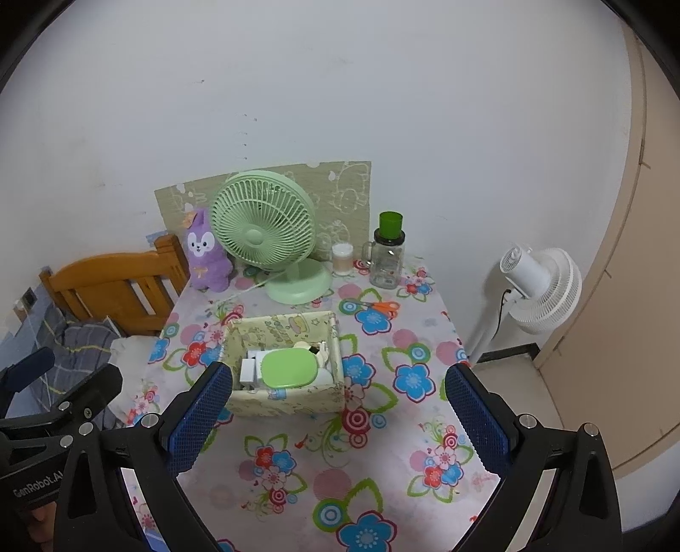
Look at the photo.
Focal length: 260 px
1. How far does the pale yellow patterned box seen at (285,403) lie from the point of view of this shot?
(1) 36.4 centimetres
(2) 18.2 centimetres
1
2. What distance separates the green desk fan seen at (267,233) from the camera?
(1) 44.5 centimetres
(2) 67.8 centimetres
1
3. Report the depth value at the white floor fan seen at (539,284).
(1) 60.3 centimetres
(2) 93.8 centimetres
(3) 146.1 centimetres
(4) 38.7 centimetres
1
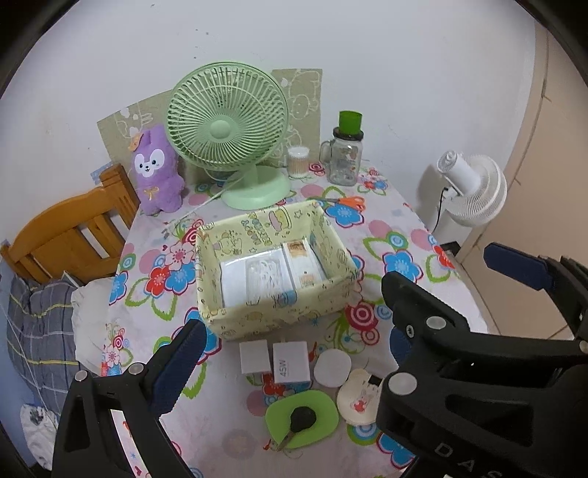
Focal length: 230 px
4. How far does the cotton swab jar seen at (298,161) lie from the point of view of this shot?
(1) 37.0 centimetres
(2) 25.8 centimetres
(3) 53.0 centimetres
3
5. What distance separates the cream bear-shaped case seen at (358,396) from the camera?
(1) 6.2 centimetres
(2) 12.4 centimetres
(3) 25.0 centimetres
3
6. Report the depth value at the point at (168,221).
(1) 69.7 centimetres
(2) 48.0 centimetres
2
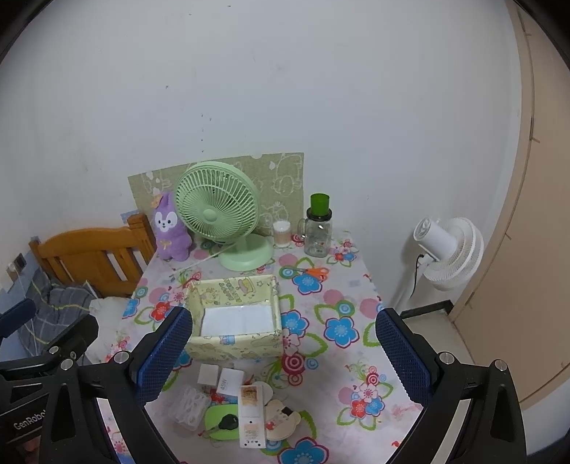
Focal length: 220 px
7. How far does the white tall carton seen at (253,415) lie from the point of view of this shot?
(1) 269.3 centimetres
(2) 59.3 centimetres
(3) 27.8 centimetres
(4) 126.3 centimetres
3
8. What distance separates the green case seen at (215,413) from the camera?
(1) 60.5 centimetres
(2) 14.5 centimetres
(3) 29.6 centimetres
3
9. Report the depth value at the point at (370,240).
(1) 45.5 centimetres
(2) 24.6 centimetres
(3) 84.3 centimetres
3
